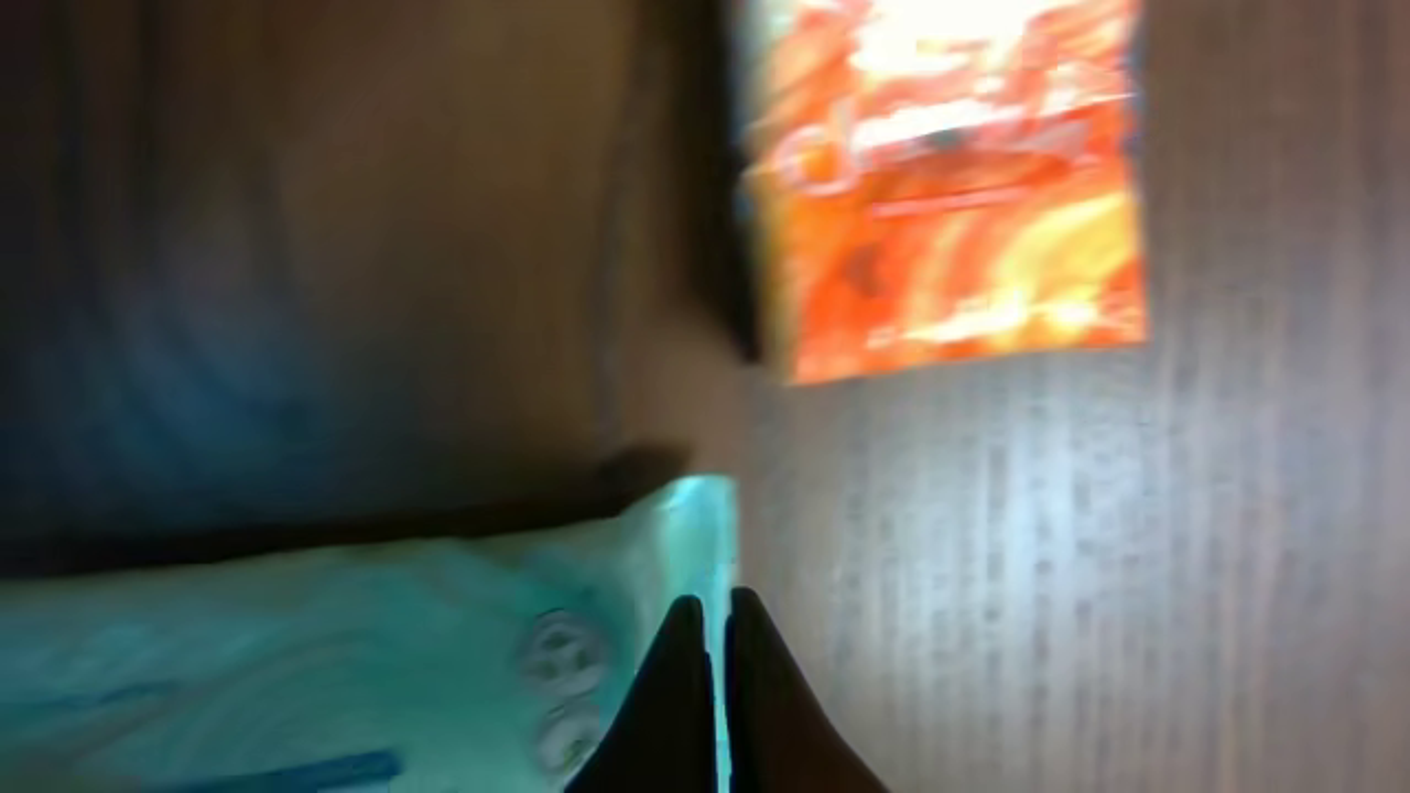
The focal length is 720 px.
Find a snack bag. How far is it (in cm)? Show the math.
Position in the image: (941, 117)
Edge pixels: (750, 192), (1133, 184)
Size in pixels = sqrt((1133 - 750)^2 + (192 - 184)^2) = 383 px
True size: about 5.5 cm
Distance from the camera = focal length * true size / size in pixels = 720 * 5.5 / 383 = 10.3 cm
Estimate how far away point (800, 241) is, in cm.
10.1
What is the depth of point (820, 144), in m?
0.099
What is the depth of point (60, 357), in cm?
11.8
